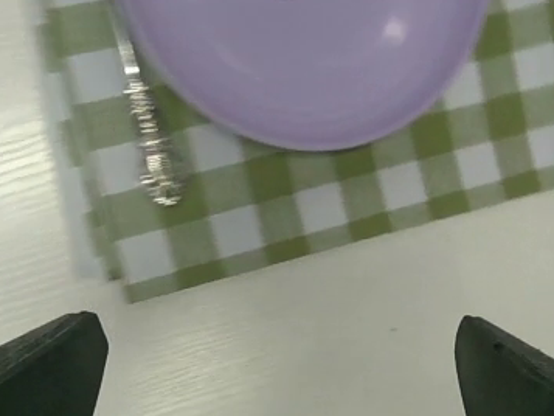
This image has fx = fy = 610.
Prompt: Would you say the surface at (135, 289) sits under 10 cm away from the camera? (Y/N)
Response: N

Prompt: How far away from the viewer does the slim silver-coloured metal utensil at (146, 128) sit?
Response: 32 cm

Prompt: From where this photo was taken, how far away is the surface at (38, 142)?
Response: 31 cm

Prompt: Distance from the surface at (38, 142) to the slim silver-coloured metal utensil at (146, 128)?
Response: 5 cm

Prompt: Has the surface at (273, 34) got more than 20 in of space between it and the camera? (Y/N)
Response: N

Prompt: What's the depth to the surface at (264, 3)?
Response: 33 cm

